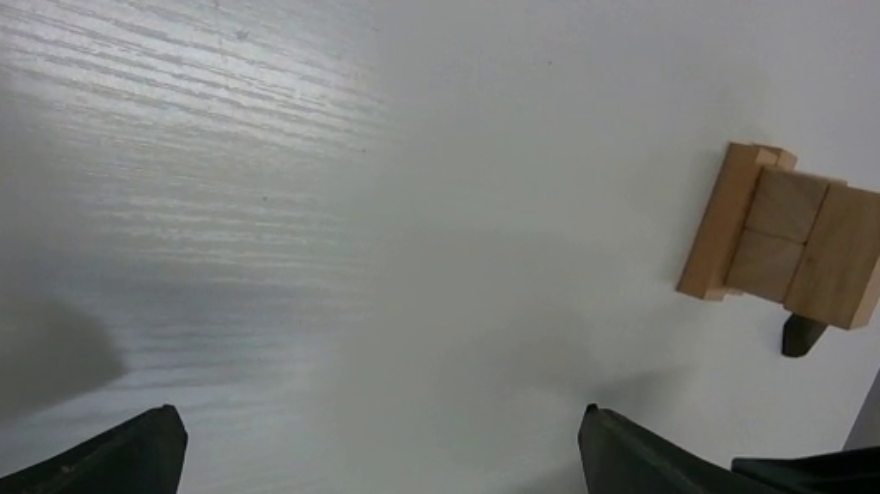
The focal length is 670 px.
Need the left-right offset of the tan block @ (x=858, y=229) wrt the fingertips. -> Right 20.5 cm
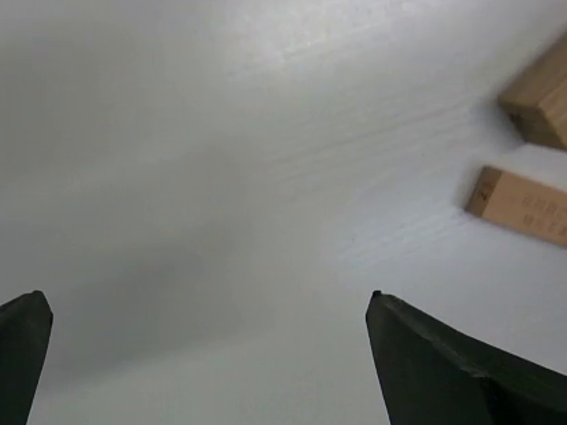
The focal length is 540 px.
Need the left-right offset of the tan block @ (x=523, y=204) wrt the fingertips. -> Right 14.7 cm
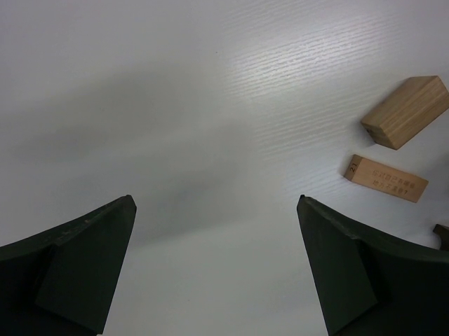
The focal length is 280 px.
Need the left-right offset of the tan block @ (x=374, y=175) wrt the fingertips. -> Right 14.4 cm
